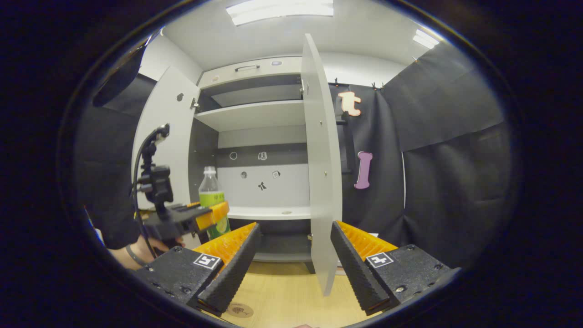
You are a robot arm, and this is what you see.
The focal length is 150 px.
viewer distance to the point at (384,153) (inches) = 36.7
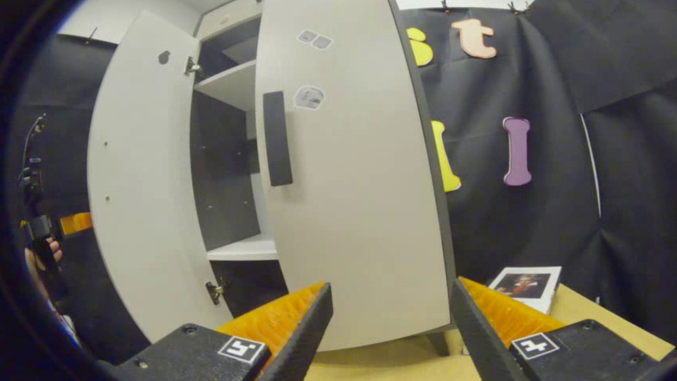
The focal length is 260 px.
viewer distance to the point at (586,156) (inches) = 24.4
